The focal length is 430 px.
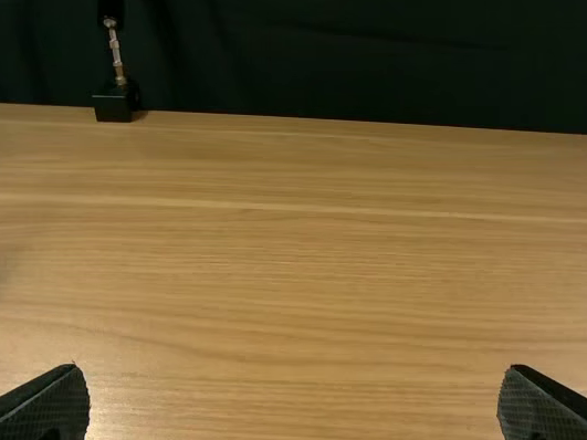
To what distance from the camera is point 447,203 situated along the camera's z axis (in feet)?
1.445

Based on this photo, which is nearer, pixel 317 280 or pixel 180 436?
pixel 180 436

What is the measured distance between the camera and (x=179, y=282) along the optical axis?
326mm

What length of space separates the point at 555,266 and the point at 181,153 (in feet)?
1.306

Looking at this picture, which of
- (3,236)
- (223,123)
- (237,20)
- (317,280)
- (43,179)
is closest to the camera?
(317,280)

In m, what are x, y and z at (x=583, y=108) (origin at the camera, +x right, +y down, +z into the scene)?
(0.451, -0.173, 0.668)

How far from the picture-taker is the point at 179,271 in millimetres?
335

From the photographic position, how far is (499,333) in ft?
0.985

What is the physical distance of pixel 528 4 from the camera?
1.982 feet

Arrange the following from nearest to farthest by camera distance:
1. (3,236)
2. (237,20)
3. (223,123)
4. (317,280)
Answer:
(317,280)
(3,236)
(223,123)
(237,20)

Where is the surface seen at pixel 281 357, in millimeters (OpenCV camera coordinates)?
(-8, 89, 274)

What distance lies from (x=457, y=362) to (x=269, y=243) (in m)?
0.174

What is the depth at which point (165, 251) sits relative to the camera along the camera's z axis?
354 millimetres

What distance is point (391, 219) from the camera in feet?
1.350

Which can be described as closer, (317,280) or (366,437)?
(366,437)

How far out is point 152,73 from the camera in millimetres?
702

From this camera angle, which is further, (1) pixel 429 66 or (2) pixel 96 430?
(1) pixel 429 66

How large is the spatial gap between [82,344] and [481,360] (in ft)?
0.857

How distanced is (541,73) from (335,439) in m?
0.642

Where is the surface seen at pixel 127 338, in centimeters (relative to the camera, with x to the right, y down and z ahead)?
(-10.9, 7.8, 27.9)

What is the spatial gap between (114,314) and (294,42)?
51.1 cm

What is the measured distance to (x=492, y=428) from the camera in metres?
0.241

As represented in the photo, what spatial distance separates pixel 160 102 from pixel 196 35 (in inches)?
5.01
